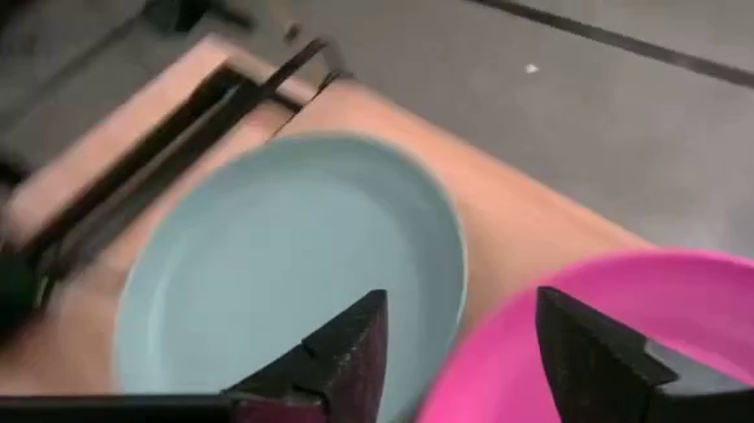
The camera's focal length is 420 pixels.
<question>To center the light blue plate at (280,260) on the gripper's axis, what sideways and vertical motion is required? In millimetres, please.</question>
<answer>91 millimeters to the left; 41 millimeters down.</answer>
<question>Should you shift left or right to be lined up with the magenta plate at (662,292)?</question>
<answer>Right.</answer>
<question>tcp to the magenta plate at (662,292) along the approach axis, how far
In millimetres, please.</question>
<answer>About 48 millimeters.</answer>
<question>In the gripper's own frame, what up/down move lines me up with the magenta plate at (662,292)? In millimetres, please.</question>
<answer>23 millimeters down.</answer>
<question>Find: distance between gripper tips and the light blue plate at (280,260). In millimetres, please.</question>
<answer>About 156 millimeters.</answer>
